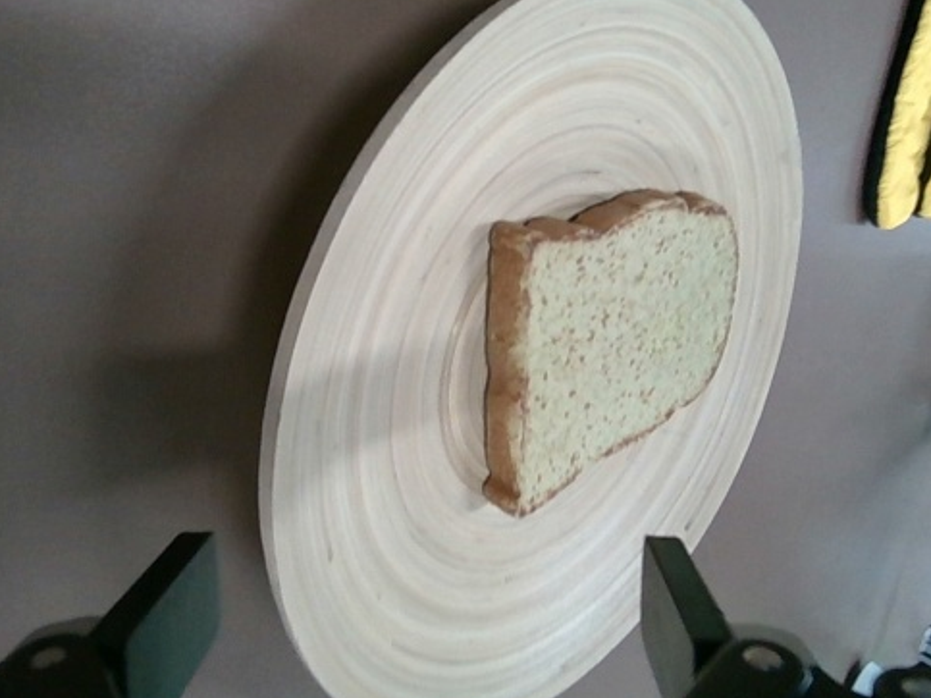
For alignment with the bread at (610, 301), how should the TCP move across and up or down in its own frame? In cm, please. Shift 6.3 cm to the right and 4.9 cm up.
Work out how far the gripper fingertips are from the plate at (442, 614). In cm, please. I'd put it at 13.8 cm.
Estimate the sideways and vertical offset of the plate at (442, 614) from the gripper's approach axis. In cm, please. Aligning the claw with the plate at (442, 614) in the gripper's frame takes 0.3 cm to the left and 7.0 cm down.
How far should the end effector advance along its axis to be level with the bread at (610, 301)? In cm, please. That'd be 14.0 cm.
